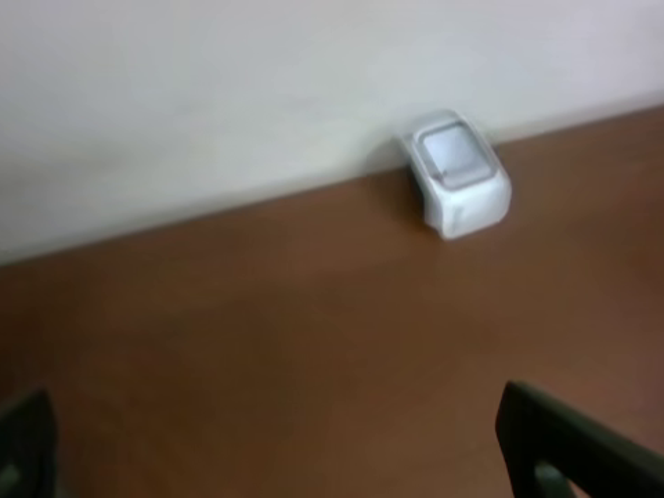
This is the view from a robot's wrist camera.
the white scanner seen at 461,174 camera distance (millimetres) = 528
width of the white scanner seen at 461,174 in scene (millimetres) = 97
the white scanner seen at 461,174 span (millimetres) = 157
